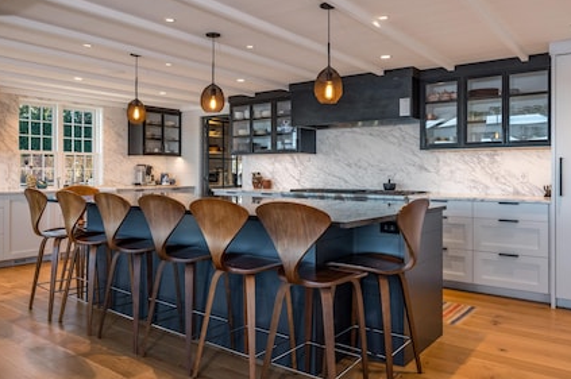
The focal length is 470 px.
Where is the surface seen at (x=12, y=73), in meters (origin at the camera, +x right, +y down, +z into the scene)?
(-3.24, -1.38, 5.32)

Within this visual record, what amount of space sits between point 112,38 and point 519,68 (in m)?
4.11

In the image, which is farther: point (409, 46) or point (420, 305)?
point (409, 46)

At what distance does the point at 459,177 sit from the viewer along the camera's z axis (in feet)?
18.9

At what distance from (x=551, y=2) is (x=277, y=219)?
267 centimetres

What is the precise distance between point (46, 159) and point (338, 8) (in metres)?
5.59

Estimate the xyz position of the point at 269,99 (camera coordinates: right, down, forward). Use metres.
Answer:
(-0.25, -1.36, 6.97)

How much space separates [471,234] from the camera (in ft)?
16.3

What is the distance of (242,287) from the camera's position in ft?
10.4

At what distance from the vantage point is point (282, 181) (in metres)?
7.35

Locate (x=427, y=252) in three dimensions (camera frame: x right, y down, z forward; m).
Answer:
(0.96, 0.43, 3.33)

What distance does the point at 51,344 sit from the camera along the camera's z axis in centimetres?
320

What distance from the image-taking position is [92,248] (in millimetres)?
3491

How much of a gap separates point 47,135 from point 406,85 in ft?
17.6

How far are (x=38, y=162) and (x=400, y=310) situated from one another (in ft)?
19.9

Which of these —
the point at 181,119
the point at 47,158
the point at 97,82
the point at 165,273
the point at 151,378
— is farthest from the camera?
the point at 181,119

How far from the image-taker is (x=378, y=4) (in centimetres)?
341

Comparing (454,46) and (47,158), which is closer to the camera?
(454,46)

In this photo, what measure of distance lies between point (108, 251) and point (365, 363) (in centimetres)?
242

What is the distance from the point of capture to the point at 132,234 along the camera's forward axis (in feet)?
12.8

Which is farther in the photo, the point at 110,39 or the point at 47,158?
the point at 47,158

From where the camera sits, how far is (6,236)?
18.8 feet

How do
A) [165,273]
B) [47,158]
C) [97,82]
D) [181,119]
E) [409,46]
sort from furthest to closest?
1. [181,119]
2. [47,158]
3. [97,82]
4. [409,46]
5. [165,273]
